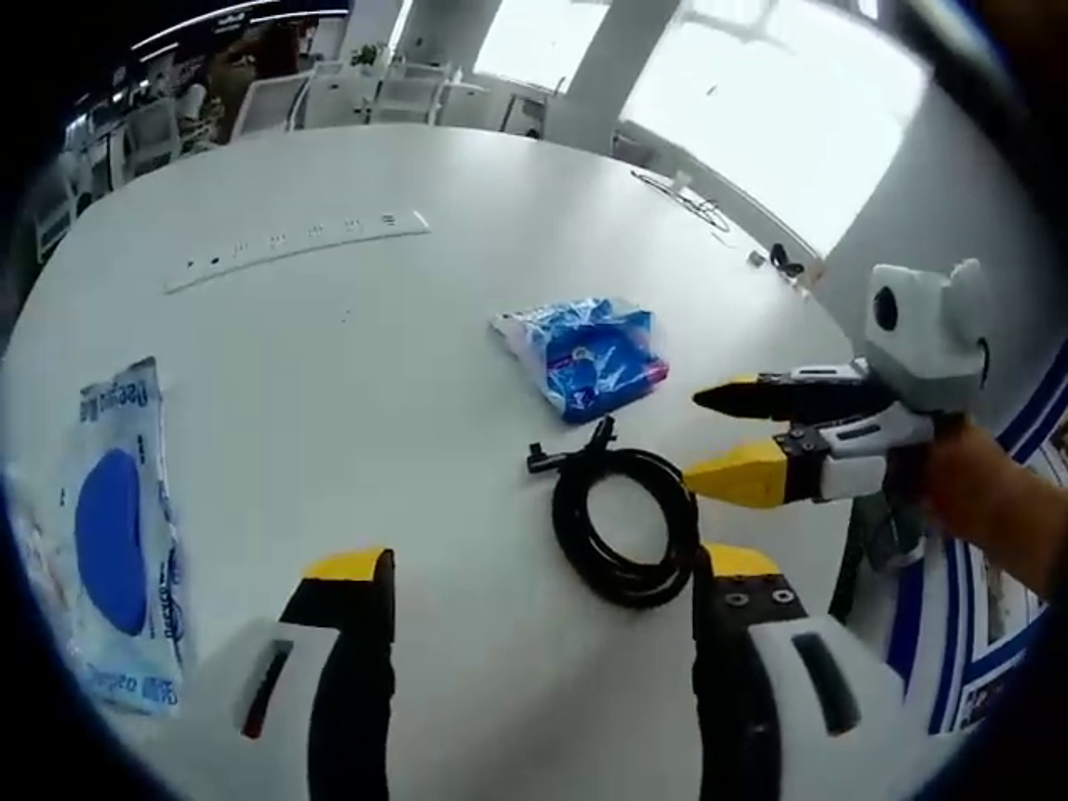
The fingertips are 59 millimeters off the table.
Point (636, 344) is 16 millimeters above the table.
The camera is 180 millimeters above the table.
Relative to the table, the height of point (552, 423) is 0 millimeters.
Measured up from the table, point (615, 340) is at 18 millimeters.
